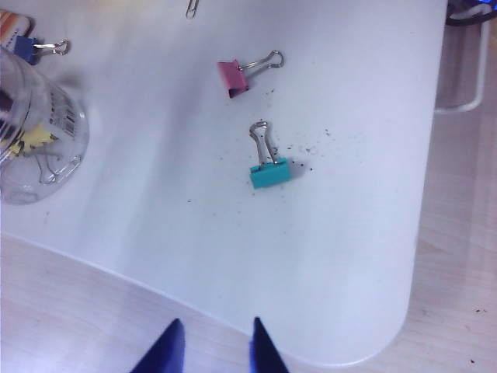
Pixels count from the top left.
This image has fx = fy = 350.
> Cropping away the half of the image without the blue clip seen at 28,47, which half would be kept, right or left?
Left.
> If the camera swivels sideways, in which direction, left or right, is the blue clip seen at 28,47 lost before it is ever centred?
Right.
